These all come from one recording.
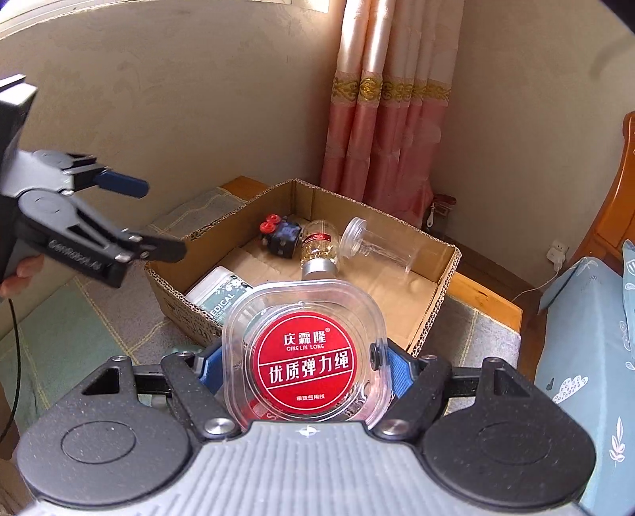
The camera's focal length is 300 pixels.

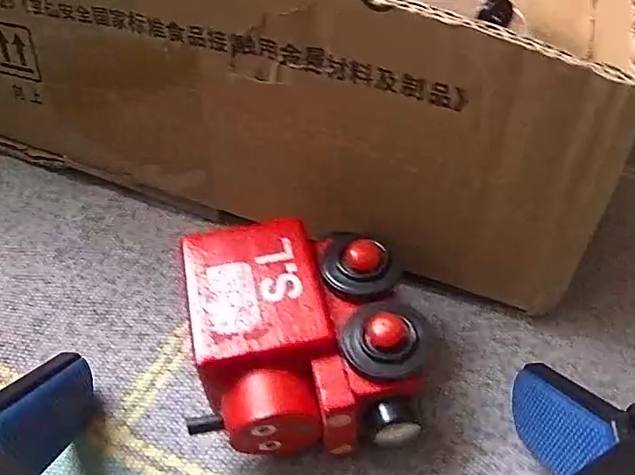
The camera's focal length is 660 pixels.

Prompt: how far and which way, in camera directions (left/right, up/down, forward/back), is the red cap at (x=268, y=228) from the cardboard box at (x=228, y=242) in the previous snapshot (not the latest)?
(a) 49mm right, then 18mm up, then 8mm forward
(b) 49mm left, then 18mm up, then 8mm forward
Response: (a)

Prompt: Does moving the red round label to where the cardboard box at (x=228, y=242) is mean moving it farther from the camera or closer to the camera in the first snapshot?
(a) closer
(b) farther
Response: (b)

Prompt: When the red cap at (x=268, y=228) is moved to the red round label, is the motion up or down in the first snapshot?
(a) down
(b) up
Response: (a)

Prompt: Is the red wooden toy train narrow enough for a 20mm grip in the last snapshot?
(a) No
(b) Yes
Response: (a)

